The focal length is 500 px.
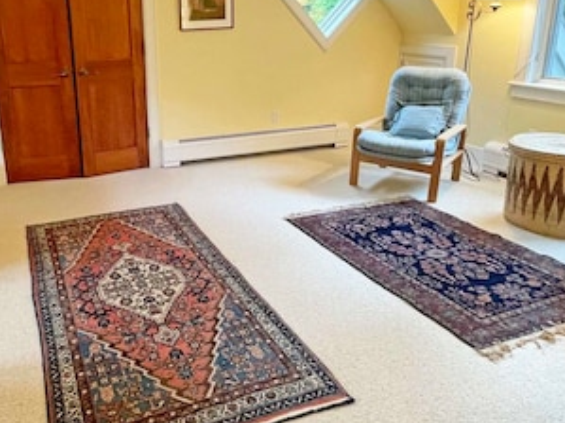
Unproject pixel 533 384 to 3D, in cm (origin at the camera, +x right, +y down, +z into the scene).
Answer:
(90, 62, 214)

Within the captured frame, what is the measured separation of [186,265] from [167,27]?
225 centimetres

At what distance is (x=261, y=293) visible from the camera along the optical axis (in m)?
2.55

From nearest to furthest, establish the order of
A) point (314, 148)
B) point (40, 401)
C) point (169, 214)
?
1. point (40, 401)
2. point (169, 214)
3. point (314, 148)

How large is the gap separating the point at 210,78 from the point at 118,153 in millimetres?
1068

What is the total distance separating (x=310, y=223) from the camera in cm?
336

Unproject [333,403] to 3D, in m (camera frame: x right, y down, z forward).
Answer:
(0.16, 0.67, 1.93)

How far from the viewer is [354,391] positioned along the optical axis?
1994mm

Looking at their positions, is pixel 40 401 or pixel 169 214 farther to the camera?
pixel 169 214

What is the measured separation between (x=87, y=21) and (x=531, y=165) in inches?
128

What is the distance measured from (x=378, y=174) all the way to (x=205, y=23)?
1980 mm

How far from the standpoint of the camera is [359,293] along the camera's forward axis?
2.63 metres

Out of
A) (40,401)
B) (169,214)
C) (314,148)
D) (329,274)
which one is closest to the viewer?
(40,401)

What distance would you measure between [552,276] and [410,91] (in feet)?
6.46

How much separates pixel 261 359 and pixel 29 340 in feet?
3.29

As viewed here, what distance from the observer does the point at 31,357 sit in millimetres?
1986

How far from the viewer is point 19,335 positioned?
2.10m

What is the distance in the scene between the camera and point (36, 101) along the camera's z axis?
11.9 feet

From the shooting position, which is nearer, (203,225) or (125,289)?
(125,289)

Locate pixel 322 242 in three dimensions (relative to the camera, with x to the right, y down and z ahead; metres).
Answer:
(0.21, 0.17, 3.12)

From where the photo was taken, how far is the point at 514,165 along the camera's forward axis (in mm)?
3428

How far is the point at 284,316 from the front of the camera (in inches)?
94.3

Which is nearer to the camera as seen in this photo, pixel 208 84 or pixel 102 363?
pixel 102 363
